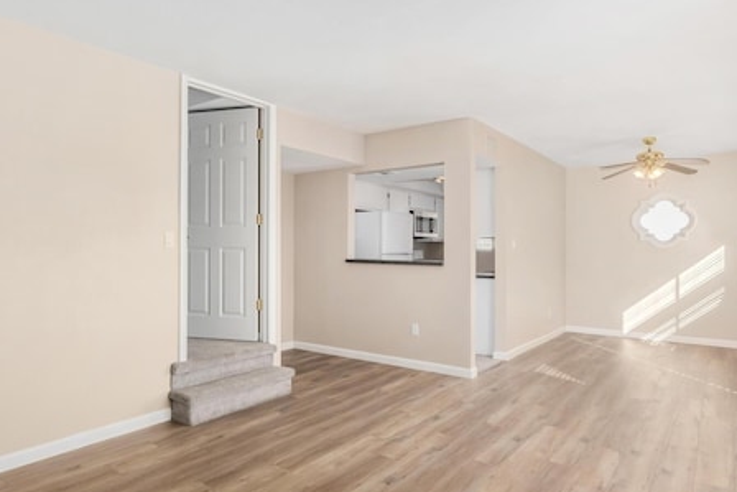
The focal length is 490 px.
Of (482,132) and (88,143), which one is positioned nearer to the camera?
(88,143)

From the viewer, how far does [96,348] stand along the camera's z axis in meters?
3.05

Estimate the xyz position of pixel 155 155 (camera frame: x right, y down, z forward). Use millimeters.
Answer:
(-1516, -643, 3382)

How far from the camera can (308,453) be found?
3.01 m

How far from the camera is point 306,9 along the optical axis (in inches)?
100

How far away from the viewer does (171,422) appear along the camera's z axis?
3.47 metres

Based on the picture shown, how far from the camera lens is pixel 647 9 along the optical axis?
2579mm

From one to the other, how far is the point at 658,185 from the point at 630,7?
5.12 m

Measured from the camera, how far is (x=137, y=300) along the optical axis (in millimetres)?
3285

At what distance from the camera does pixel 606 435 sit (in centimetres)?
344

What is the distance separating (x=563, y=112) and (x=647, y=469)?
302 centimetres

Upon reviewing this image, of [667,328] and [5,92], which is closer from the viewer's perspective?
[5,92]

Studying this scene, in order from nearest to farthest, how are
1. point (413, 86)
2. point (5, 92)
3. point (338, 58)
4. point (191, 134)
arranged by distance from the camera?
1. point (5, 92)
2. point (338, 58)
3. point (413, 86)
4. point (191, 134)

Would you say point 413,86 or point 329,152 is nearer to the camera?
point 413,86

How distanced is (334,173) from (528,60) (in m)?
2.96

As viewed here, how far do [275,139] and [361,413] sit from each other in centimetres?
243

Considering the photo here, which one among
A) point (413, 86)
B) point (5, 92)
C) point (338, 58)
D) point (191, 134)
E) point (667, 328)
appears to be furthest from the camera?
point (667, 328)

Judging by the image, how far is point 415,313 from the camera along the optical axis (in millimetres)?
5152

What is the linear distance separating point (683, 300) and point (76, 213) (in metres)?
7.24

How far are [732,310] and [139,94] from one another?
286 inches

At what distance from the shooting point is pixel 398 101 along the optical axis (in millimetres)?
4230

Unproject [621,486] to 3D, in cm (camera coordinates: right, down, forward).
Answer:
(132, 126, 269)

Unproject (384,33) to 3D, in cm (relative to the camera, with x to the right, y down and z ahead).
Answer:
(8, -124, 285)
